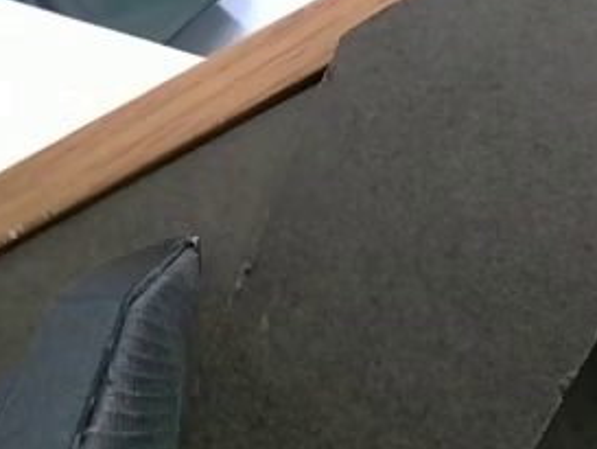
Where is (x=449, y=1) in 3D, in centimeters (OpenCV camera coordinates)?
(1.9, -2.7, 10.4)

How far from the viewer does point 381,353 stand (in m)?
0.098

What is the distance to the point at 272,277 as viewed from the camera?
0.334ft

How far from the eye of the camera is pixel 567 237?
0.098m

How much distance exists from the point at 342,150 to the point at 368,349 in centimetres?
2.4

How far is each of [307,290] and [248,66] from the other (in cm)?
3.5

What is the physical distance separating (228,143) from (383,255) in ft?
0.093

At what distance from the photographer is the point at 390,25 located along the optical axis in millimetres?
104

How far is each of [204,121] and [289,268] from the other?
0.087ft

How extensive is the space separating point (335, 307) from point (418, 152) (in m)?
0.021

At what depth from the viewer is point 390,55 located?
104mm

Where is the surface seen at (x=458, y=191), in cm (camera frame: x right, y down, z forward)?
(1.9, -0.4, 10.1)

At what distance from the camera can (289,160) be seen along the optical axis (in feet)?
0.369

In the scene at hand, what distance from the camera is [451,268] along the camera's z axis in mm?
99

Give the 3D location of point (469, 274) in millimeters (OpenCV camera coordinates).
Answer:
(20, 6, 98)

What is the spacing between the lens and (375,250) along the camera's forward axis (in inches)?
3.95

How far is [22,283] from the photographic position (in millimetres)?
113

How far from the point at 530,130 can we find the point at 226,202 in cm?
3.9
